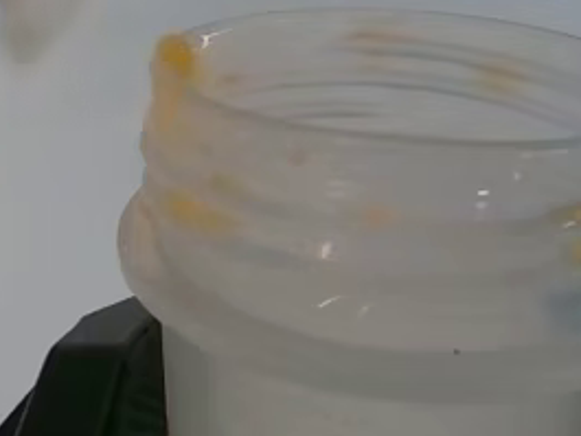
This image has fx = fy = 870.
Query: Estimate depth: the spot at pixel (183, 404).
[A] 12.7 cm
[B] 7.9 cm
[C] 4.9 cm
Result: [B]
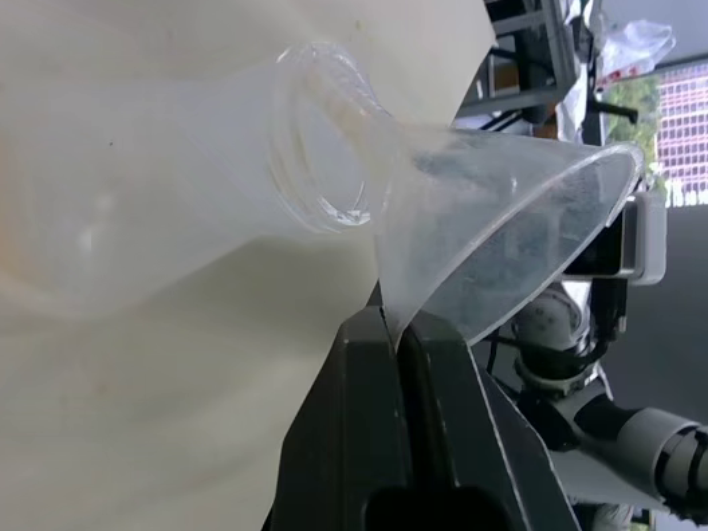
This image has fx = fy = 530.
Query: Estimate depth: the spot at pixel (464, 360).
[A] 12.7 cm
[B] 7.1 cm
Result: [B]
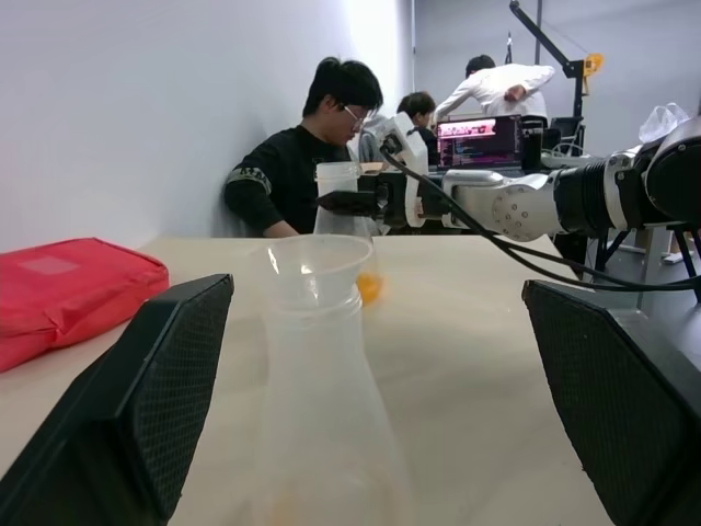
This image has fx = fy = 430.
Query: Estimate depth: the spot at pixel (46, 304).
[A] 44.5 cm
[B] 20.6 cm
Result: [A]
